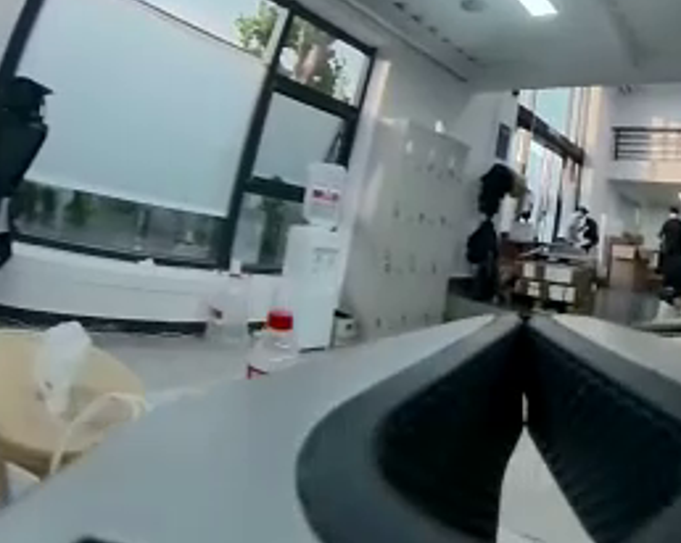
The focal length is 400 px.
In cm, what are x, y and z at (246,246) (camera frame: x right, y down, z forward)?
(-72.5, -17.7, 336.0)

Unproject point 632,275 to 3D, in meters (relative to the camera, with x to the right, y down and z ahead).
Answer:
(4.279, 0.348, 5.153)

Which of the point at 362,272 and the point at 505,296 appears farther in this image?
the point at 505,296

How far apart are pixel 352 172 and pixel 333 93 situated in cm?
71.6

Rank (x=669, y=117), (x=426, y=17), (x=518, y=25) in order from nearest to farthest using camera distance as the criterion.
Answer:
(x=518, y=25), (x=426, y=17), (x=669, y=117)

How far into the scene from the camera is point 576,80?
2.964 metres

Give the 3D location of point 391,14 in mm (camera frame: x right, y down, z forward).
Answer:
(303, -2172, 3013)

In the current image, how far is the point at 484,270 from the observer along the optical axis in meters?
4.086

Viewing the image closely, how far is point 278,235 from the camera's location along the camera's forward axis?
3.502m

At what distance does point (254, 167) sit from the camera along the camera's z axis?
320.5cm

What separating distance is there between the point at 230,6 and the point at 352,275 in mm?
2271

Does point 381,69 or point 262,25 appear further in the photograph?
point 381,69

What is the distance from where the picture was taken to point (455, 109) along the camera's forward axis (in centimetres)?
394.0

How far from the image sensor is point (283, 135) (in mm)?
3270

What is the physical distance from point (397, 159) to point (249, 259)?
1403 millimetres

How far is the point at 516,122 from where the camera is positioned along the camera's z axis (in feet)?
14.375

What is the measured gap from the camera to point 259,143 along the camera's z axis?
3178mm

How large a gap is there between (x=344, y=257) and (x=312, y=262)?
665 mm

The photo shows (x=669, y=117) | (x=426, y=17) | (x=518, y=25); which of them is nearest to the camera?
(x=518, y=25)

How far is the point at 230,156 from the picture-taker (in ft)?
10.093

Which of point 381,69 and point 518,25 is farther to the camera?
point 381,69

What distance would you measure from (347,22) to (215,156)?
157.5 cm

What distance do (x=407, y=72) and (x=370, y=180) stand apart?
1152 mm
